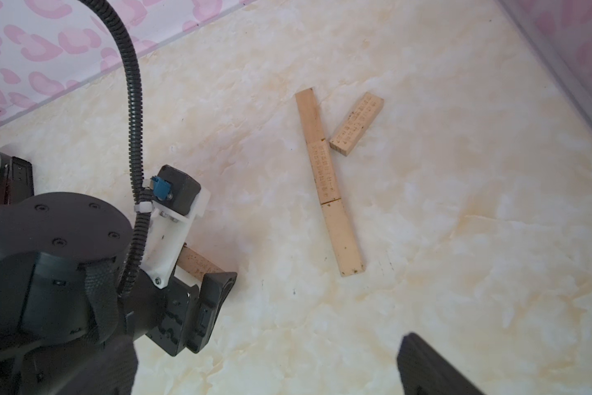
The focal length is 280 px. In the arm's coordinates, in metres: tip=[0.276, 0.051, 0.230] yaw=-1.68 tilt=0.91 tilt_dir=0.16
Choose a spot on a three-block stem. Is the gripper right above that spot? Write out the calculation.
Three-block stem: at (329, 185)
Going straight down, the gripper lands at: (330, 331)
Offset right in the picture ≈ 0.013 m
Offset up in the picture ≈ 0.143 m
Picture right, in the arm's axes = (cos(yaw), sin(yaw)) = (cos(-1.68), sin(-1.68)) = (-0.109, -0.994)
Picture up, in the arm's axes = (-sin(yaw), cos(yaw)) = (0.994, -0.109)
Move = offset right · picture right + offset up · picture up = 0.013 · (-0.109, -0.994) + 0.143 · (0.994, -0.109) = (0.141, -0.029) m
New position = tip + move = (0.276, 0.051) + (0.141, -0.029) = (0.417, 0.022) m
Distance to move = √(0.141² + (-0.029)²) = 0.144 m
Lined up (within 0.02 m)? 0.144 ≥ 0.02, so no
